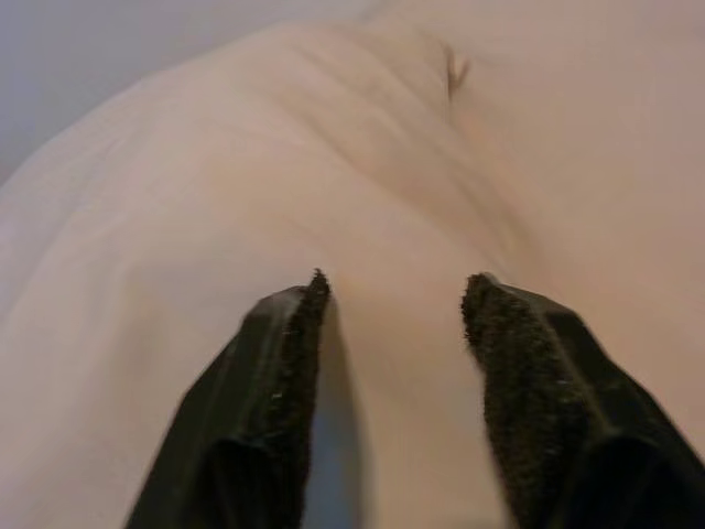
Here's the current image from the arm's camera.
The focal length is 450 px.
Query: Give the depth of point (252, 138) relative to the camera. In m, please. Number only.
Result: 0.159
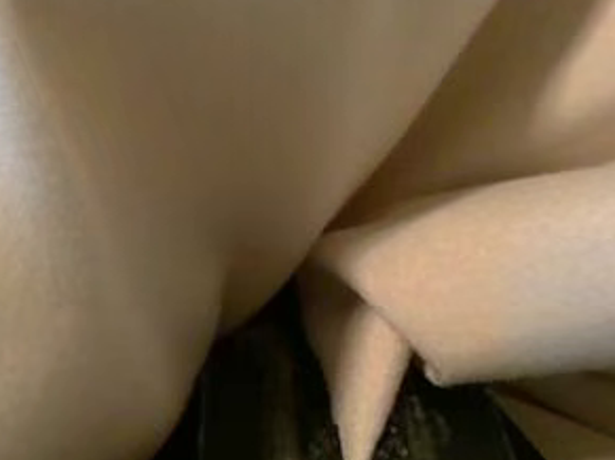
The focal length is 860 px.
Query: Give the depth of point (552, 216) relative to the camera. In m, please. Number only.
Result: 0.067
